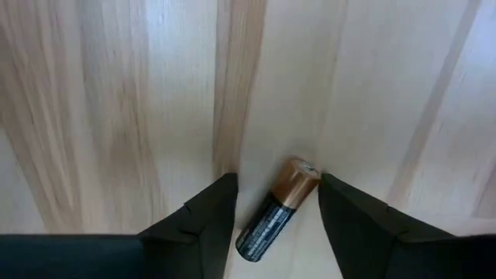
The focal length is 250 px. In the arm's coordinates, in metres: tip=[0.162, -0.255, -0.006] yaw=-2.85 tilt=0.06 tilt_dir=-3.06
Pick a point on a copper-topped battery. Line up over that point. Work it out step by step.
Copper-topped battery: at (277, 210)
Spot straight below the gripper: (273, 185)
Gap right in the image ~ 0.000 m
Gap up in the image ~ -0.006 m
Image right, in the arm's axes = (cos(yaw), sin(yaw)) = (cos(-2.85), sin(-2.85)) = (-0.958, -0.287)
Image up, in the arm's axes = (-sin(yaw), cos(yaw)) = (0.287, -0.958)
Move = gap right * image right + gap up * image up = 0.000 * (-0.958, -0.287) + (-0.006) * (0.287, -0.958) = (-0.002, 0.006) m
Target = tip + move = (0.162, -0.255) + (-0.002, 0.006) = (0.160, -0.249) m
Distance to move = sqrt((-0.002)**2 + 0.006**2) = 0.006 m
Already lined up (within 0.02 m)? 0.006 < 0.02, so yes
